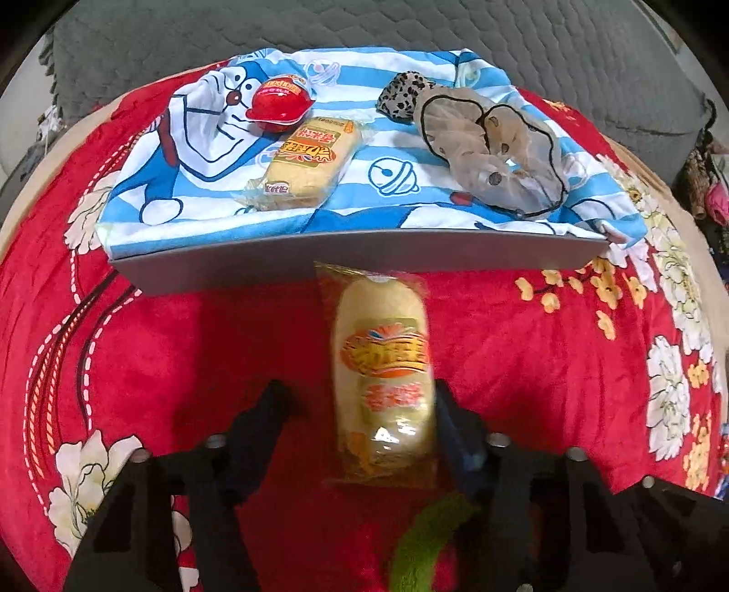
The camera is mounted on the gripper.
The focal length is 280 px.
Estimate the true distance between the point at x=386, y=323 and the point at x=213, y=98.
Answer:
About 0.220 m apart.
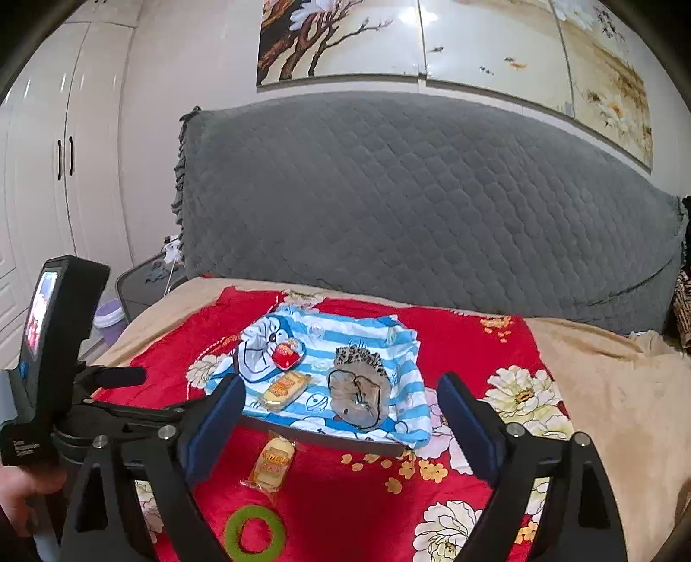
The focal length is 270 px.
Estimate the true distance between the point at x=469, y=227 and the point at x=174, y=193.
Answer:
About 1.308 m apart.
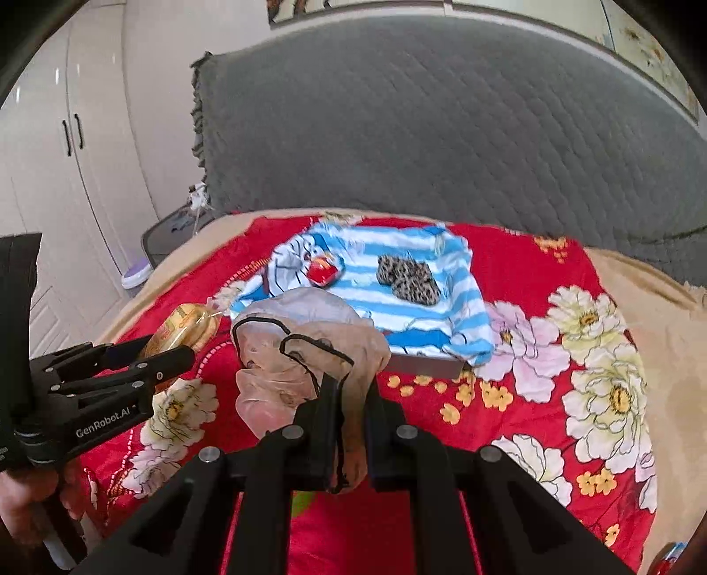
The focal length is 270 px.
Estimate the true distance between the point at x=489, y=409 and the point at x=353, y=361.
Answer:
About 0.210 m apart.
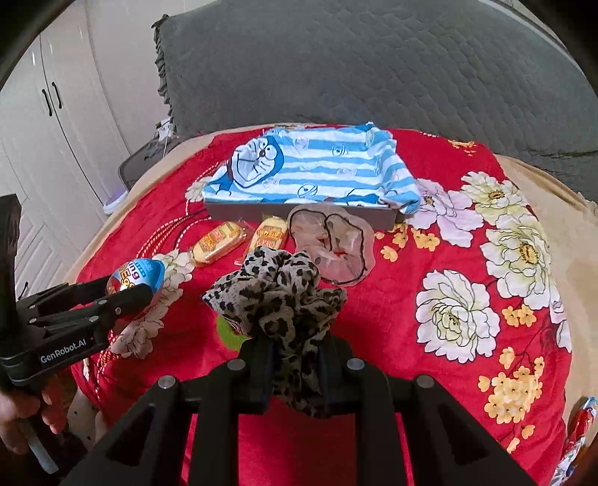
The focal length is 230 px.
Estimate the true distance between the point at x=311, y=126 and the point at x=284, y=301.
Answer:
About 0.642 m apart.
